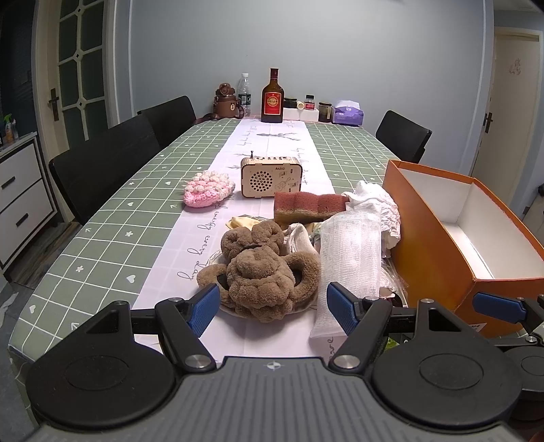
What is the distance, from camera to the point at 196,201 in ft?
1.422

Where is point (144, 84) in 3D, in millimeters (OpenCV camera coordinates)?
(-697, -769, 1089)

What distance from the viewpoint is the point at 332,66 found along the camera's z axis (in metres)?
1.049

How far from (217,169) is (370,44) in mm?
1057

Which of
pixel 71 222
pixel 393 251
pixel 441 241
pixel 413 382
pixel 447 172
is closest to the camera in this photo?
pixel 413 382

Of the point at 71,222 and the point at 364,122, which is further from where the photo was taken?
the point at 71,222

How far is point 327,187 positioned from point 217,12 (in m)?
1.086

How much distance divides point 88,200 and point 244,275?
1.342 ft

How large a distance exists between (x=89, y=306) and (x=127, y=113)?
1.331 metres

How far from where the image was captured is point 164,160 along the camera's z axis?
64.9cm

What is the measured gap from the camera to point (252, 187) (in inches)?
18.70

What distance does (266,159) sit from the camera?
470mm

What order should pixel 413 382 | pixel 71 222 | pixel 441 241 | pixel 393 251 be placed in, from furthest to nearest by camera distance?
pixel 71 222
pixel 393 251
pixel 441 241
pixel 413 382

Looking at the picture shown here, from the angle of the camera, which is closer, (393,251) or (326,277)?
(326,277)

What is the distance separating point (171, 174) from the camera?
0.571 m

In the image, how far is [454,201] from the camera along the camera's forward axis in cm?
42.8

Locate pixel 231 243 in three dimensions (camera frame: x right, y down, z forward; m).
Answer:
(-0.051, 0.021, 0.306)

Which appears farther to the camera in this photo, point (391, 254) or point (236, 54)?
point (236, 54)

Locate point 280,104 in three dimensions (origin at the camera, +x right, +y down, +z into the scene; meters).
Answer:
(0.031, -0.533, 1.025)

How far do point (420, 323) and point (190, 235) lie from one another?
363 mm

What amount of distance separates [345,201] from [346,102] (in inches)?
39.78

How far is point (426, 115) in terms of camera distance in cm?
115.3

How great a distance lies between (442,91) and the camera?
1.056 meters
